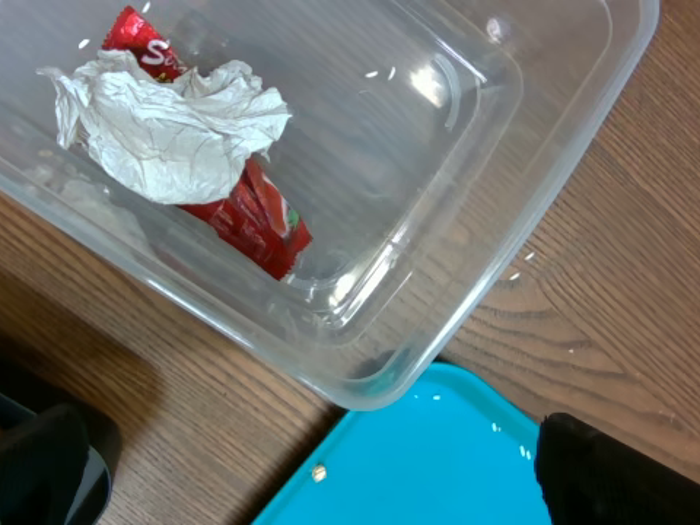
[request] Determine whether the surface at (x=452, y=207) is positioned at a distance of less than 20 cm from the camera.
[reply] nope
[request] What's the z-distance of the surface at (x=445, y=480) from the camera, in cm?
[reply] 28.5 cm or so.
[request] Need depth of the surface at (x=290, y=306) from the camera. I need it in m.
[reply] About 0.261 m from the camera.
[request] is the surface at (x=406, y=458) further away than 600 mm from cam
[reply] nope
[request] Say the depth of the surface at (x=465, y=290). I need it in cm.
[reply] It's roughly 17.1 cm from the lens.
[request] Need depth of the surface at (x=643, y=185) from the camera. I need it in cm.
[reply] Somewhere near 29.4 cm.
